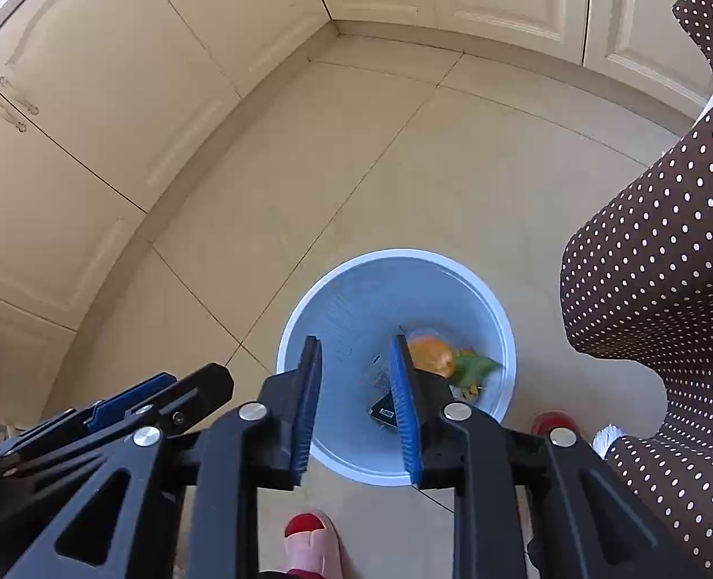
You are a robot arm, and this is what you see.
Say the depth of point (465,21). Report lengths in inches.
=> 26.3
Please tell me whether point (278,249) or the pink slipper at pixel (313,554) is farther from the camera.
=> point (278,249)
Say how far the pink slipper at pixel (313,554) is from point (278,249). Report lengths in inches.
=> 24.2
